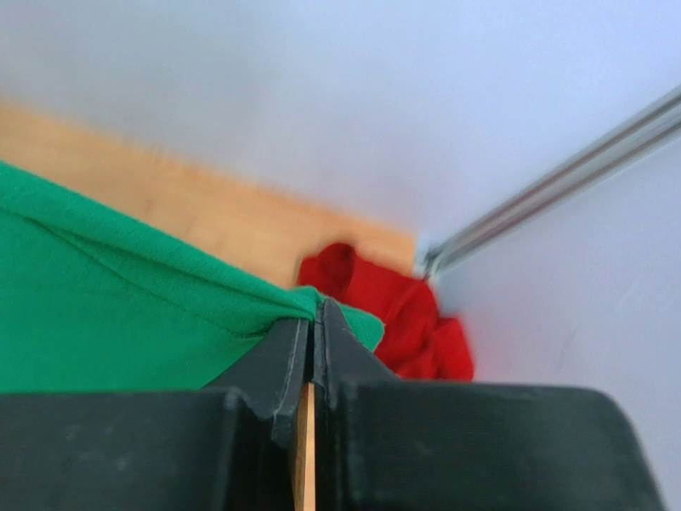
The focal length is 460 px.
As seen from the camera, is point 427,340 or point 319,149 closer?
point 319,149

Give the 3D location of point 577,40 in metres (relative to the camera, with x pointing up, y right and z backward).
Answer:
(0.186, 0.203, -0.405)

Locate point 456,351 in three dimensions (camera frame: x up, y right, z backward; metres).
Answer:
(-0.129, 0.154, -0.625)

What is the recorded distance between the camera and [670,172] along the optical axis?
457 mm

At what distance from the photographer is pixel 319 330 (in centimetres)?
11.2

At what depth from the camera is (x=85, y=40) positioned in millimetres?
450

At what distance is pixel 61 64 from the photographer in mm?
481

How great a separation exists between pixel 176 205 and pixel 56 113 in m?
0.188

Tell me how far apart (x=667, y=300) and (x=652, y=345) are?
0.139 feet

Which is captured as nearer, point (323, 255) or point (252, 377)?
point (252, 377)

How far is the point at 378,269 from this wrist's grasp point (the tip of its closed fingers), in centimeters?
46.0

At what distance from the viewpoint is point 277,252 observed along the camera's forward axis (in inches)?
24.98

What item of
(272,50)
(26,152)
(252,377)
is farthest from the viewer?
(26,152)

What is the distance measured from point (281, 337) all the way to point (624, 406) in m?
0.442

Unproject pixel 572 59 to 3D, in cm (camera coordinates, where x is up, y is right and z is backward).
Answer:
(17.6, 20.8, -42.3)

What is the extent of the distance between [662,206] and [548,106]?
14.3cm

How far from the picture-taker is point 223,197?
0.631 m

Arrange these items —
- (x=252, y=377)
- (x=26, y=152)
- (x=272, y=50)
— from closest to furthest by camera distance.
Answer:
(x=252, y=377), (x=272, y=50), (x=26, y=152)

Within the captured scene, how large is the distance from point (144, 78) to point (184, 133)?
8.9 centimetres

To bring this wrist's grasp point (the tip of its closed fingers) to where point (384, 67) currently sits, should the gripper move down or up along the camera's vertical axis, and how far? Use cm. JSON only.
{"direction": "up", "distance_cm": 20.0}

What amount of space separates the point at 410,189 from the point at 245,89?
0.841 ft

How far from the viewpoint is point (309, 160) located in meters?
0.593

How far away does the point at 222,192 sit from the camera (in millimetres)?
633

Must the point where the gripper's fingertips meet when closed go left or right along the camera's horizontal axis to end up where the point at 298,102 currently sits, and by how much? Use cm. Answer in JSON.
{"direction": "left", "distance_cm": 3.6}

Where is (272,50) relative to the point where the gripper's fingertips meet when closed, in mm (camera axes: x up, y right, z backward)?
(217, -57, -292)

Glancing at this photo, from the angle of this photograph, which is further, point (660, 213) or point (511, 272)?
point (511, 272)

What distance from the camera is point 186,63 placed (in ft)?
1.528
